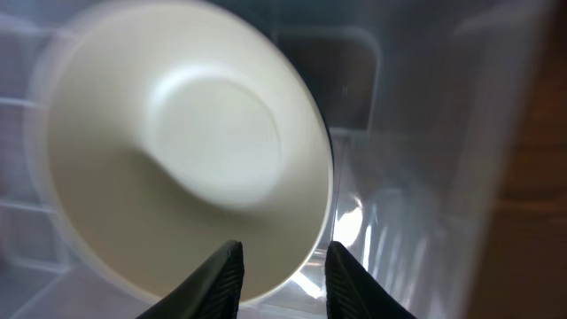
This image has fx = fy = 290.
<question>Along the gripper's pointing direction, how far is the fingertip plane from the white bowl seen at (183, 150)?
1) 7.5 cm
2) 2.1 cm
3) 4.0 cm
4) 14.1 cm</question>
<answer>4) 14.1 cm</answer>
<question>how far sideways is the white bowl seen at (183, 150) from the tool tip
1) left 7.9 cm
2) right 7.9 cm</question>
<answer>1) left 7.9 cm</answer>
